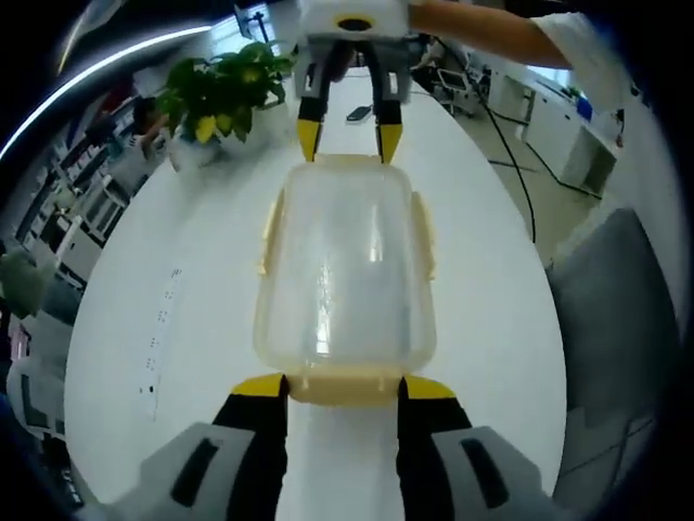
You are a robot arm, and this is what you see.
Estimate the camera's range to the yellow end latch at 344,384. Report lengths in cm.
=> ~10.9 cm.
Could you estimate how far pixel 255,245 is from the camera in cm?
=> ~33.6 cm.
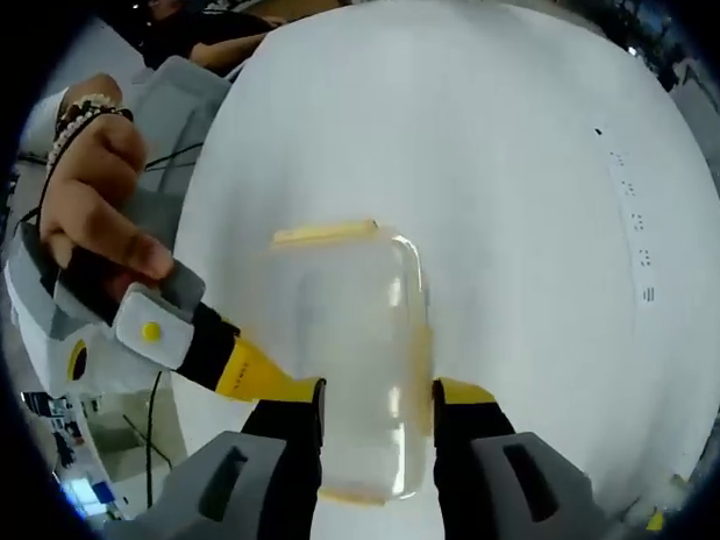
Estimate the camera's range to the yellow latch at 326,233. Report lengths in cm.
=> ~21.6 cm.
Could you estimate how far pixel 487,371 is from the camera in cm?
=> ~16.4 cm.
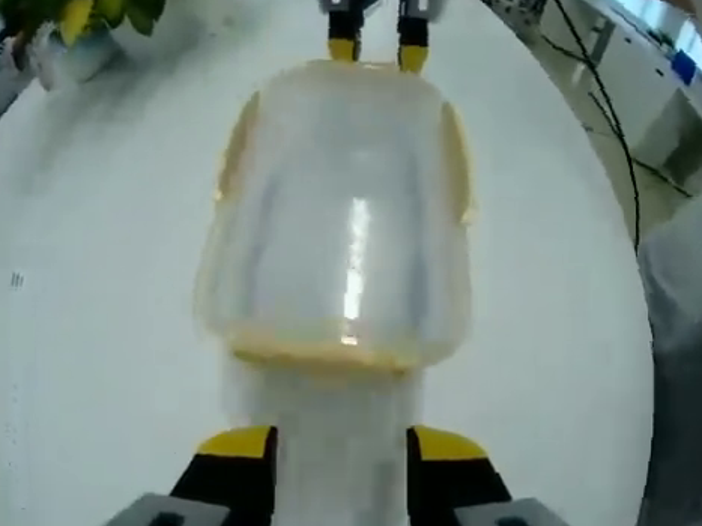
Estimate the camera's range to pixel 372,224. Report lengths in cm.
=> ~21.3 cm.
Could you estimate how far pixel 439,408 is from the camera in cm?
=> ~16.4 cm.
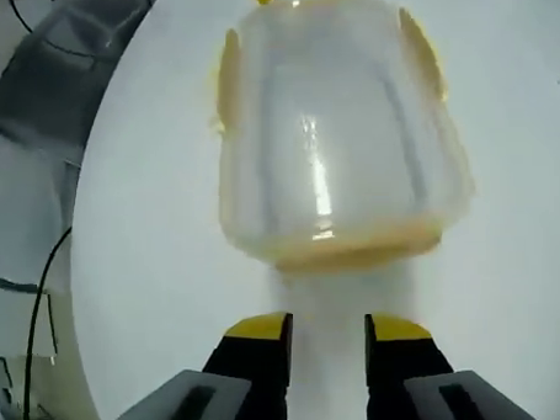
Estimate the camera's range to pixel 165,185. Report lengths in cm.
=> ~20.7 cm.
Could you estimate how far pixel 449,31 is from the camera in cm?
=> ~19.2 cm.
